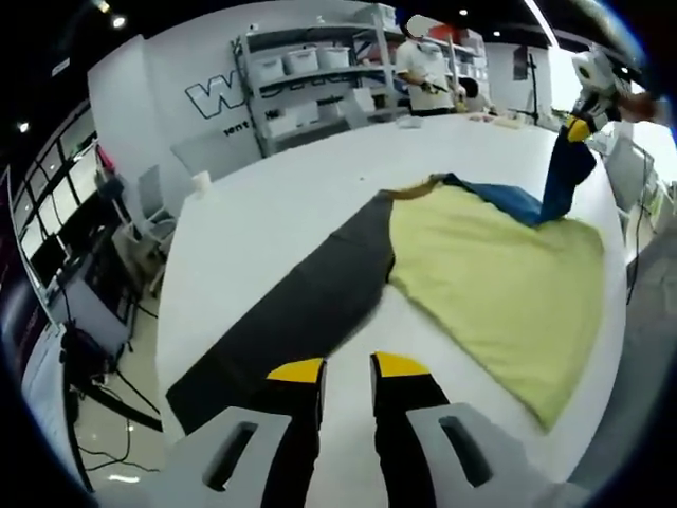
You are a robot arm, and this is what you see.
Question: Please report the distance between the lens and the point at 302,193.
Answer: Roughly 19.6 inches from the viewpoint.

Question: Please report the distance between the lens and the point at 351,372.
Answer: Roughly 7.2 inches from the viewpoint.

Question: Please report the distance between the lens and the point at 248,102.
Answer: Roughly 74.9 inches from the viewpoint.

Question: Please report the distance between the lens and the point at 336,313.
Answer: Roughly 9.2 inches from the viewpoint.

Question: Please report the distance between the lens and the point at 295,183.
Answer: Roughly 21.8 inches from the viewpoint.

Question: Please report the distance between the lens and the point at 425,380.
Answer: Roughly 2.9 inches from the viewpoint.

